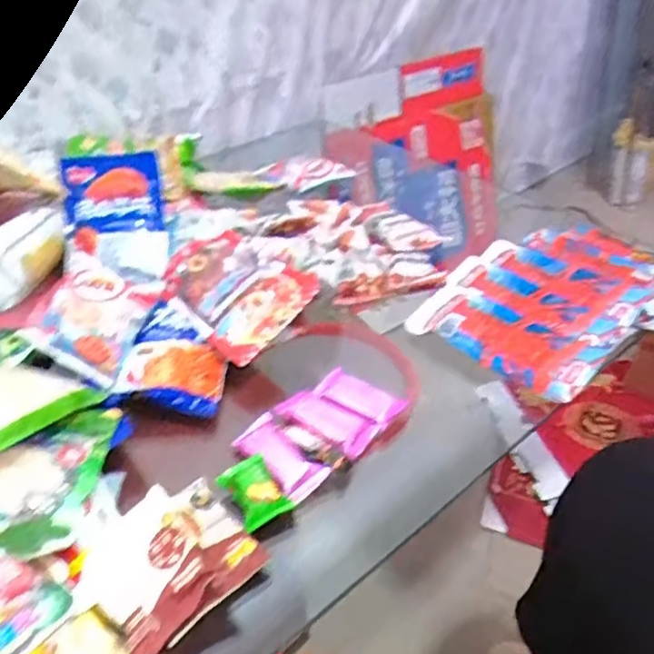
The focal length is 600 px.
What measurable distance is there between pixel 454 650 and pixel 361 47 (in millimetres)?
1103

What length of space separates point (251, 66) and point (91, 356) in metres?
0.676

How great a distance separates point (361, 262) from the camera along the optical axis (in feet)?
2.444

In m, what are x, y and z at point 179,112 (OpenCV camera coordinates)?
(-0.258, -0.375, 1.038)

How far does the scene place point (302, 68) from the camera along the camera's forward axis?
1.121 metres

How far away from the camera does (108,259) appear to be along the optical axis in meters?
0.676

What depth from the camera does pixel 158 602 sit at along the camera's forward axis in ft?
1.359

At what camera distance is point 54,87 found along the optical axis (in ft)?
2.921

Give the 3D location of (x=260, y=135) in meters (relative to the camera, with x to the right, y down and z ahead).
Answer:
(-0.130, -0.371, 1.156)

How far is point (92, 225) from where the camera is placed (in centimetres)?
71.4

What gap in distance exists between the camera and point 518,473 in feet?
3.493

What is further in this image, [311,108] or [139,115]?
[311,108]

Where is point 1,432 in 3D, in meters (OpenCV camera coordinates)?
(-0.259, 0.084, 0.474)

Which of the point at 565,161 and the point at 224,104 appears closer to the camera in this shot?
the point at 224,104

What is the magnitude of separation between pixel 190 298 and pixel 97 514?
0.266 meters

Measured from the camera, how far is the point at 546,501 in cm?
101.3

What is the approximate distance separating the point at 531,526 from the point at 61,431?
76.3 cm

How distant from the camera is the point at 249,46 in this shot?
1048mm

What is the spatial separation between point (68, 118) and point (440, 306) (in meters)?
0.640

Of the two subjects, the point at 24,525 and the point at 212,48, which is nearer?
the point at 24,525

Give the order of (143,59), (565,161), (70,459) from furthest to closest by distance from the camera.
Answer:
(565,161)
(143,59)
(70,459)

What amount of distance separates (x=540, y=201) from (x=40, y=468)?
1919mm

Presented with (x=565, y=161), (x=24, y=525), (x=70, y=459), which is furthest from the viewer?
(x=565, y=161)
